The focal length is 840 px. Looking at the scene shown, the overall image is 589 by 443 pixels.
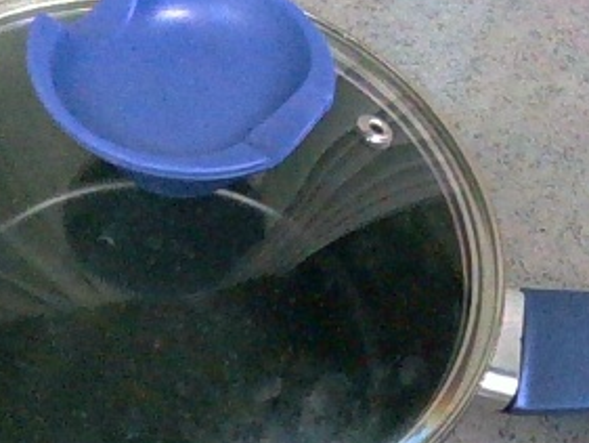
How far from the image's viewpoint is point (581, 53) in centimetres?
42.3

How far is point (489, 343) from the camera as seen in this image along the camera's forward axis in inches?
8.01

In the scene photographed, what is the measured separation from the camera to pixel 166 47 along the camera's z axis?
0.179 m

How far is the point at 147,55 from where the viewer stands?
0.580 ft

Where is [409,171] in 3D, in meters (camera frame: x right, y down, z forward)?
(0.032, -0.013, 0.232)

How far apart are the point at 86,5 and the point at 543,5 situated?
277 mm

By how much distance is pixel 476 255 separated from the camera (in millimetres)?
219

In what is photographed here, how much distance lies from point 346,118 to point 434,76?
0.162 meters

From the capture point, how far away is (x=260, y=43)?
183mm

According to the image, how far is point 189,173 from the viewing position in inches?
5.97

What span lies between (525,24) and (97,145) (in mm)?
329

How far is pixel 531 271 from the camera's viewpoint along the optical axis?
0.328 metres

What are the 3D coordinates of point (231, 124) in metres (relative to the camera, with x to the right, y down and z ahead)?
(-0.012, -0.019, 0.170)

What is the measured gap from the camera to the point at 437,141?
9.29 inches

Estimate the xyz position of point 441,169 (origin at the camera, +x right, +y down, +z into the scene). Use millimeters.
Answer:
(40, -14, 232)

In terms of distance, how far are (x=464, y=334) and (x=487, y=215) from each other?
37 mm
